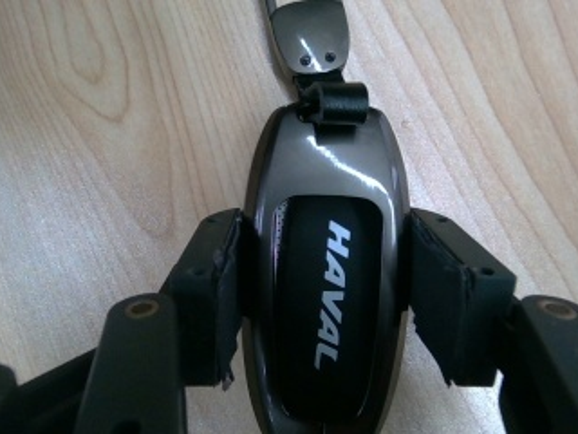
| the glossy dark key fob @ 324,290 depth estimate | 8.5 cm |
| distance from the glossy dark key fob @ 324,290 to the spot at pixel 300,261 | 0.8 cm |
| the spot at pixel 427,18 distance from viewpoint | 11.4 cm |
